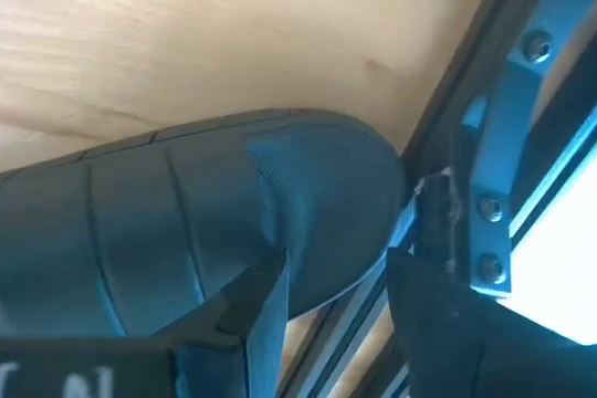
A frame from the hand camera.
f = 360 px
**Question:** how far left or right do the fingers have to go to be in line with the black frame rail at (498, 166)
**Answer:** 5.8 cm right

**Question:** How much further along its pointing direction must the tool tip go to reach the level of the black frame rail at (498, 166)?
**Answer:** around 2.8 cm

